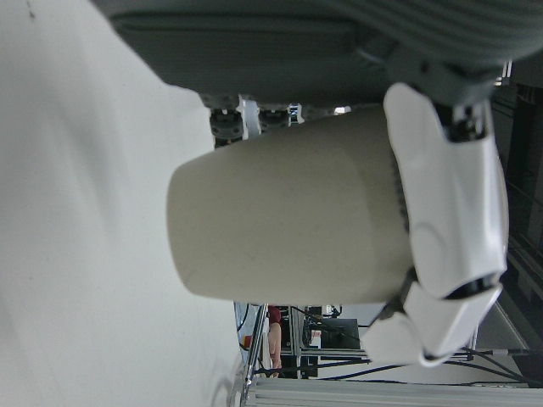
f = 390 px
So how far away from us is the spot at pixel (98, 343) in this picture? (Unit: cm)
27.4cm.

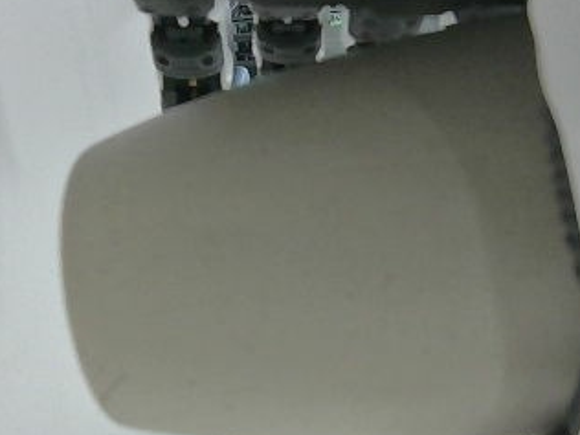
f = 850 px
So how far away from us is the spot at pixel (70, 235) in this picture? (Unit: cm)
12.6cm.

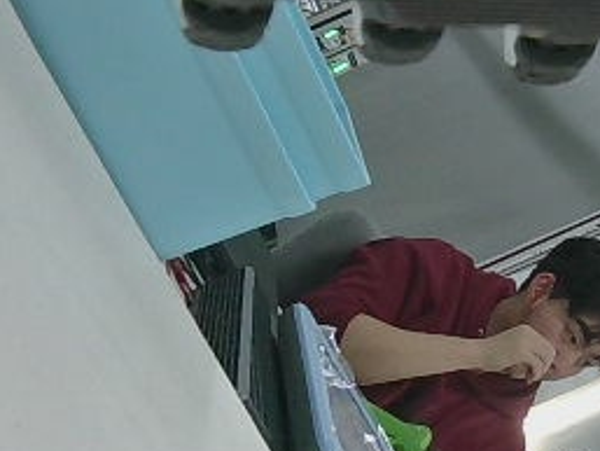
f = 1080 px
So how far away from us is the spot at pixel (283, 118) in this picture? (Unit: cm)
58.6cm.

